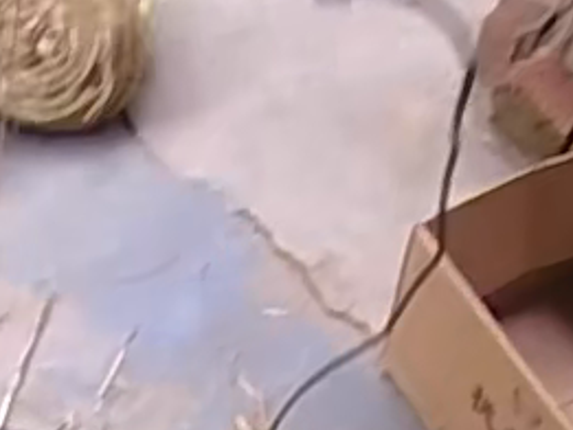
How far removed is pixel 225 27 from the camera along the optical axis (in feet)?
4.259

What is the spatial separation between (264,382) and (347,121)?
0.316 metres

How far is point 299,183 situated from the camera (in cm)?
127.8

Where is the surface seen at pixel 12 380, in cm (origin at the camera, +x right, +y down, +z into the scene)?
(-24.0, 14.5, 110.2)

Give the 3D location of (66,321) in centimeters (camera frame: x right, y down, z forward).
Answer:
(-19.9, 9.6, 114.6)

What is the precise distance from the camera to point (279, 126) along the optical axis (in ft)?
4.253

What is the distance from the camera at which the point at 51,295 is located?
1164 mm

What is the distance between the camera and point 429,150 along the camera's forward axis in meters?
1.287

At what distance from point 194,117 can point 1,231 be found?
227 millimetres

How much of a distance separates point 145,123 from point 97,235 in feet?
0.450

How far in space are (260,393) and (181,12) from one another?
0.409 m

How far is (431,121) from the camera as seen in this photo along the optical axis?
4.253ft

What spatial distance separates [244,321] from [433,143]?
0.936ft

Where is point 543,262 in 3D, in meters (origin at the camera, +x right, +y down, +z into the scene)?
(0.219, 0.041, 1.095)

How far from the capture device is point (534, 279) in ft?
3.690

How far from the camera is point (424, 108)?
51.38 inches

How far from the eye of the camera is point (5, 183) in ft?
4.002
